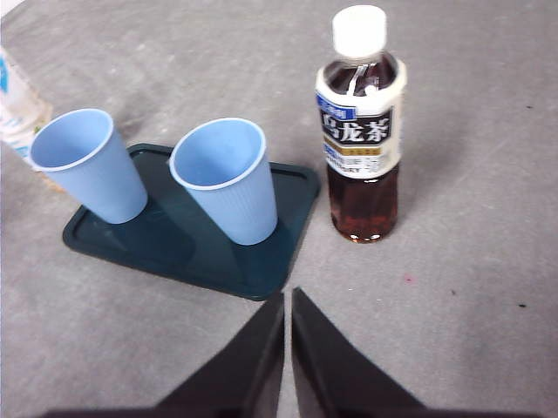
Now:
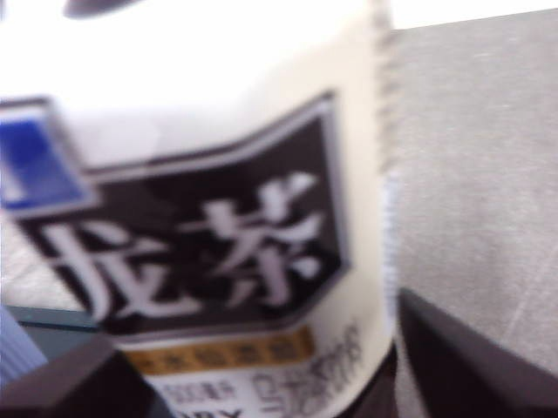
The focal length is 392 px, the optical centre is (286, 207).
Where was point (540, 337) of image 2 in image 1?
[467, 188]
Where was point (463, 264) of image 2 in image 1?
[443, 155]
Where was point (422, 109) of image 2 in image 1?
[449, 57]
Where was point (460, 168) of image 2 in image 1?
[459, 103]
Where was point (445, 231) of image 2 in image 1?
[439, 138]
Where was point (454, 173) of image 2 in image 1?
[455, 105]
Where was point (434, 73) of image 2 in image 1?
[465, 28]
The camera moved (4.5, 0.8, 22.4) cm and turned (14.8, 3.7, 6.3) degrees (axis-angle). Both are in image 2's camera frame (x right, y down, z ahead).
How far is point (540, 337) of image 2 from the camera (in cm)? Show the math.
Same point in image 1: (467, 188)
Lens distortion: small
With the camera's turn undone = (467, 188) rotated by (-14.8, -3.7, -6.3) degrees = (442, 271)
Disparity in x = 442 - 540 = -98 px
Pixels from centre = 442 - 286 = 156 px
Depth = (focal length · move right - pixels from centre · move ahead) / disparity = (392 · 4.5 - 156 · 22.4) / (-98) = (1764 - 3494.4) / (-98) = -1730.4 / (-98) = 17.7 cm
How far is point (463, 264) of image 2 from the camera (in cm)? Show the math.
Same point in image 1: (443, 155)
Lens distortion: small
With the camera's turn undone = (443, 155) rotated by (-14.8, -3.7, -6.3) degrees = (413, 242)
Disparity in x = 413 - 463 = -50 px
Pixels from centre = 413 - 286 = 127 px
Depth = (focal length · move right - pixels from centre · move ahead) / disparity = (392 · 4.5 - 127 · 22.4) / (-50) = (1764 - 2844.8) / (-50) = -1080.8 / (-50) = 21.6 cm
